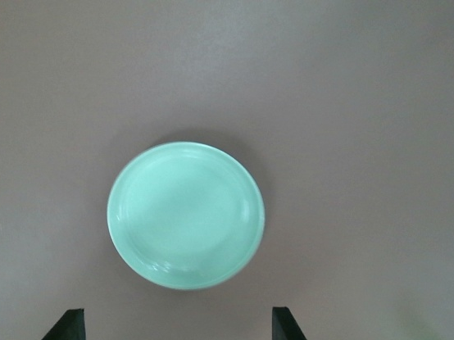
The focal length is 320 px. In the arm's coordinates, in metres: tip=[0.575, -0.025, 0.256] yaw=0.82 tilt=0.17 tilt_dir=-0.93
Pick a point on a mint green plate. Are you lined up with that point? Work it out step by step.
Mint green plate: at (185, 213)
Where the gripper would land: (195, 187)
Offset right in the image ≈ -0.013 m
Offset up in the image ≈ -0.036 m
Image right, in the arm's axes = (cos(yaw), sin(yaw)) = (cos(0.82), sin(0.82)) = (0.682, 0.731)
Image up, in the arm's axes = (-sin(yaw), cos(yaw)) = (-0.731, 0.682)
Move = offset right · image right + offset up · image up = -0.013 · (0.682, 0.731) + (-0.036) · (-0.731, 0.682) = (0.017, -0.034) m
New position = tip + move = (0.575, -0.025) + (0.017, -0.034) = (0.592, -0.059) m
Length of the move = √(0.017² + (-0.034)²) = 0.038 m
Lined up (within 0.02 m)? 0.038 ≥ 0.02, so no
